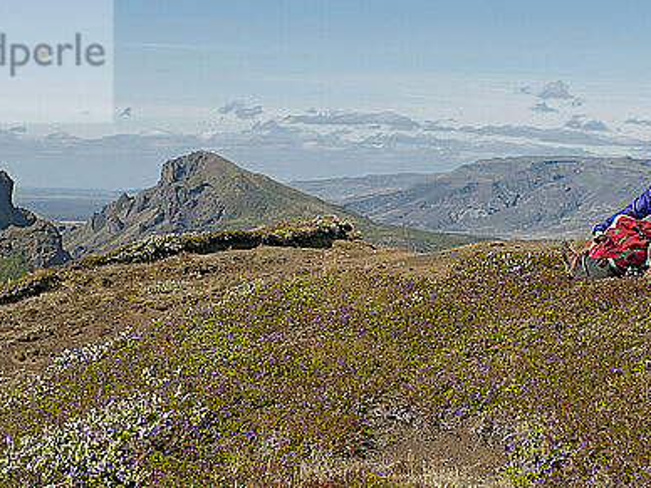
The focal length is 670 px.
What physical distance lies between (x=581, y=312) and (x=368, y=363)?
4.17 metres

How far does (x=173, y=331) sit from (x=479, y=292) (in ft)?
25.3

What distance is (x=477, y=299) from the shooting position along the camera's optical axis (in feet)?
47.7

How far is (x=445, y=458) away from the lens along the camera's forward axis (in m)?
9.54

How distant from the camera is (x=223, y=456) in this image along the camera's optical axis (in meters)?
9.99

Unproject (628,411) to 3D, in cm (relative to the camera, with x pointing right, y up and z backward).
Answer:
(403, -223, -868)

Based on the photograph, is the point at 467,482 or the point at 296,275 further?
the point at 296,275

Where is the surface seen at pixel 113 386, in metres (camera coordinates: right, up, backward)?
(-4.32, -2.91, -13.92)

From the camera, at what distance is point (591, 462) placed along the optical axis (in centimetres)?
804

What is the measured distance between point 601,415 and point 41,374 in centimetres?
1516

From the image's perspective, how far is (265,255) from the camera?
103 ft

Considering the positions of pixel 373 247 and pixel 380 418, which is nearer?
pixel 380 418

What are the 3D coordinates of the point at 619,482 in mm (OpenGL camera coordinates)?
(3386, -2742, -7507)

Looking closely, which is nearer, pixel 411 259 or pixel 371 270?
pixel 371 270

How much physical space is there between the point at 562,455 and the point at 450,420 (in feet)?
7.63

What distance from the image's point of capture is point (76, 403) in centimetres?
1351

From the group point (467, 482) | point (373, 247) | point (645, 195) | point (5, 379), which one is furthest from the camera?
point (373, 247)

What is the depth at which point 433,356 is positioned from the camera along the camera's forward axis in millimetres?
12380

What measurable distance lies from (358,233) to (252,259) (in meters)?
9.23

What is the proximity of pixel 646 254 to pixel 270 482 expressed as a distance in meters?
9.09

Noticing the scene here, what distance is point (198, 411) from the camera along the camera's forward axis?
1134 cm

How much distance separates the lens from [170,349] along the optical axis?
15.5 meters

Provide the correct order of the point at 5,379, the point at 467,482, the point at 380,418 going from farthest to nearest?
1. the point at 5,379
2. the point at 380,418
3. the point at 467,482
